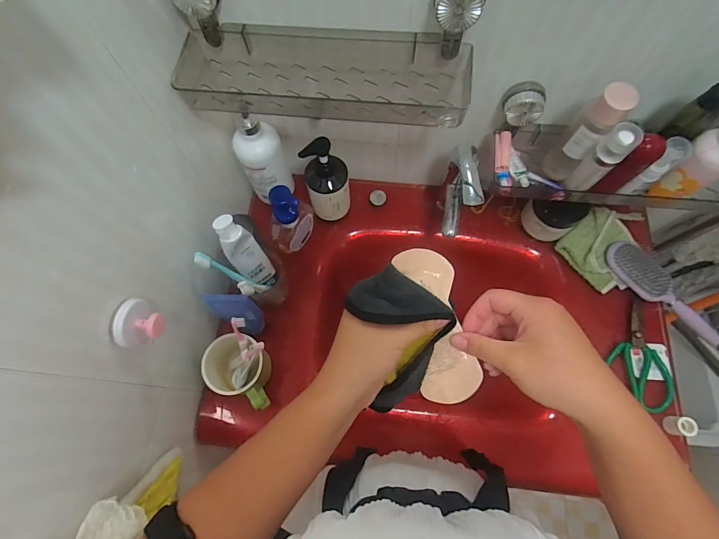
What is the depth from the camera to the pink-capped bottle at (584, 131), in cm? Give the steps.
Opposite edges: (544, 174), (633, 85)
Real span across the view: about 17.4 cm
Apparent span = sqrt((633 - 544)^2 + (174 - 85)^2) = 126 px
Focal length: about 370 px
Distance = focal length * real span / apparent span = 370 * 17.4 / 126 = 51.1 cm
